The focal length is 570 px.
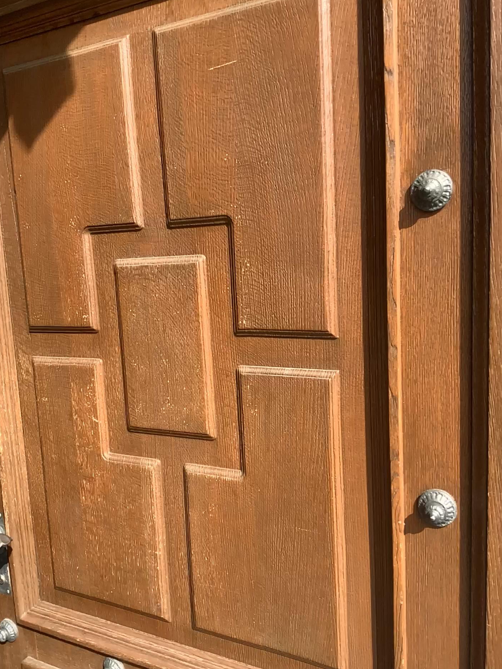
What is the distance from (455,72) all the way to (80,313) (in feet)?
2.87

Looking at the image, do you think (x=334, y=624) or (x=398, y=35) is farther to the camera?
(x=334, y=624)

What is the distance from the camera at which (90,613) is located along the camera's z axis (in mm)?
1384

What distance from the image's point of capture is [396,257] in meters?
0.94

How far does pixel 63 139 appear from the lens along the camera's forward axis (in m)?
1.22

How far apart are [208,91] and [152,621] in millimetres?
1141

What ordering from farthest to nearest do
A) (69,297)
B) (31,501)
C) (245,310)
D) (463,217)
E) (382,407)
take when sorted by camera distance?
(31,501) > (69,297) > (245,310) > (382,407) > (463,217)

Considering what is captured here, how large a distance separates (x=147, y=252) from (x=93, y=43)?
44cm

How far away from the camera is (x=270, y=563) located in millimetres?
1136

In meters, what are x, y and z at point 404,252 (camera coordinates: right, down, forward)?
(0.25, -0.13, 0.93)

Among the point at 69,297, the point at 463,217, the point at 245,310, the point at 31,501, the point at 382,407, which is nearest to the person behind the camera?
the point at 463,217

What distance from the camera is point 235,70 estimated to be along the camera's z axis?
3.33ft

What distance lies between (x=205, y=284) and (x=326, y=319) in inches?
10.0

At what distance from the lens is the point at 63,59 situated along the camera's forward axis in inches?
47.0

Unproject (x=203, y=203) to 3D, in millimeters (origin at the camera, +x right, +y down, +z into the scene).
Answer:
(-91, -249, 1090)

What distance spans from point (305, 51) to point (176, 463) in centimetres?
83

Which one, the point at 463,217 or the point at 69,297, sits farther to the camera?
the point at 69,297

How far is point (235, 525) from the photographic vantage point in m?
1.16

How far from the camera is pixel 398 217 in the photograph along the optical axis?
929mm

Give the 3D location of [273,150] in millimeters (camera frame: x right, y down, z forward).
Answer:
(39, -325, 1008)

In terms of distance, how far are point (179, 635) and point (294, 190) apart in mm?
990

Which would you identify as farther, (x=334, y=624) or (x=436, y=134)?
(x=334, y=624)

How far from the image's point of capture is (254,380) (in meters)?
1.10
